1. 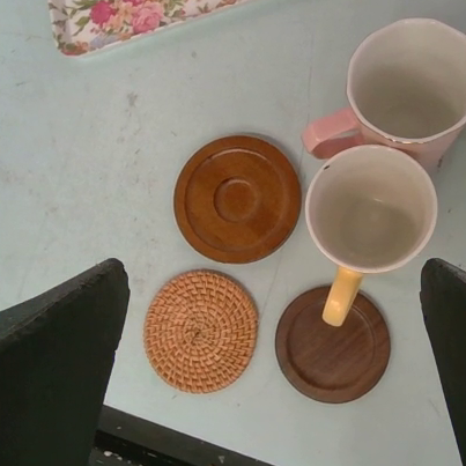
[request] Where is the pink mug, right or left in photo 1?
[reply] Right
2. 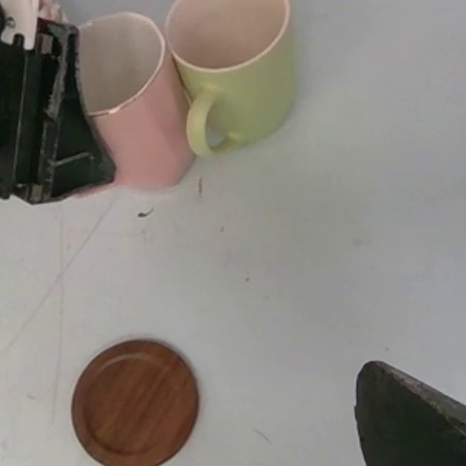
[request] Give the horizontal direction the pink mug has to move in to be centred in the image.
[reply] Right
